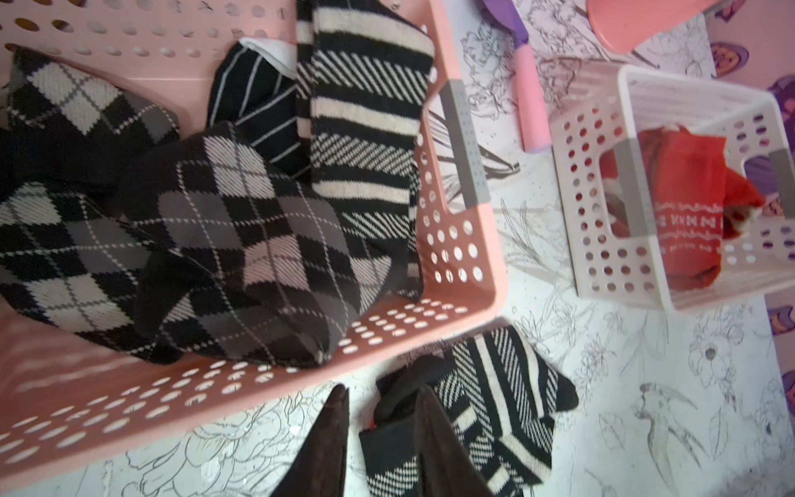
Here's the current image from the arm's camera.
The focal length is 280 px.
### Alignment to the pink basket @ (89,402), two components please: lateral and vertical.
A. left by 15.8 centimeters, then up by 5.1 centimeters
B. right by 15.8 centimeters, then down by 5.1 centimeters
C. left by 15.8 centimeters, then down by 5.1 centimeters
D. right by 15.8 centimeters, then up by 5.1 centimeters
C

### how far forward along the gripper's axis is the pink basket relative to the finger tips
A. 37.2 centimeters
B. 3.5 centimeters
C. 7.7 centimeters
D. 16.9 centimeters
B

